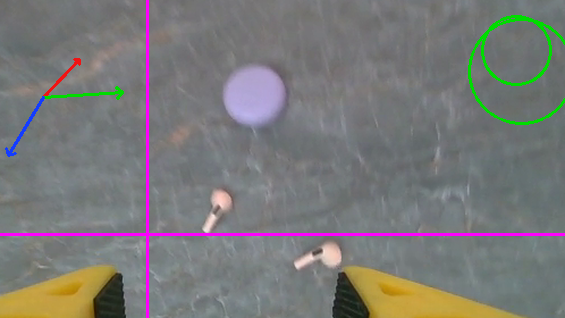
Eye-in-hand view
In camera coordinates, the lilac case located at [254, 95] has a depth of thirty-four centimetres.
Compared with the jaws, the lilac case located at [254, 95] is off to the right.
